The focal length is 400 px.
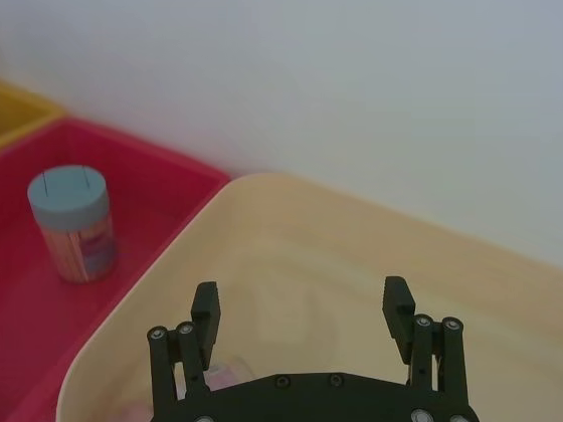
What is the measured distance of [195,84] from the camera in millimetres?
325

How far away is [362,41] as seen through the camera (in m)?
0.254

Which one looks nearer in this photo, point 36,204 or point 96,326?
point 96,326

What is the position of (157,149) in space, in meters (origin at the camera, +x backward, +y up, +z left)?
(-0.338, 0.053, 0.106)

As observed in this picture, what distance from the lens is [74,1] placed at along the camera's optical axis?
0.316 m

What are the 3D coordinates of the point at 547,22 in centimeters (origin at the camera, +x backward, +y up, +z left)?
(-20.8, 10.2, -14.3)

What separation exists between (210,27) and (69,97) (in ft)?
0.579

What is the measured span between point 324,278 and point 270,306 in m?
0.056

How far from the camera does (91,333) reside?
207 millimetres

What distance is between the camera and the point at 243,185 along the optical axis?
12.64 inches

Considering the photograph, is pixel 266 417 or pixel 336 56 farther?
pixel 336 56

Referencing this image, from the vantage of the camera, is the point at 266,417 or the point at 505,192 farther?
the point at 505,192

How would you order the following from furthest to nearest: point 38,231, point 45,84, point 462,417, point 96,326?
point 45,84 > point 38,231 > point 96,326 > point 462,417

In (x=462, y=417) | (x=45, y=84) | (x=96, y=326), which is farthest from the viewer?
(x=45, y=84)

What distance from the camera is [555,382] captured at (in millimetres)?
298

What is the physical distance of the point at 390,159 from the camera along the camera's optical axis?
29.7cm

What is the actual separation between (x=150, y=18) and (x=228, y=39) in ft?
0.223

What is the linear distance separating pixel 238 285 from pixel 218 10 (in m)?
0.212

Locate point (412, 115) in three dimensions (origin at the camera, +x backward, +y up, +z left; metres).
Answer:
(-0.270, 0.066, -0.090)

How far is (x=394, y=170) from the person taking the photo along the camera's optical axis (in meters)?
0.301

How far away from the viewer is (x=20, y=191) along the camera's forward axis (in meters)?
0.328

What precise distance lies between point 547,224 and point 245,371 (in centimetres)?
23.9

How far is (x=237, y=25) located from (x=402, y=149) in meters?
0.149
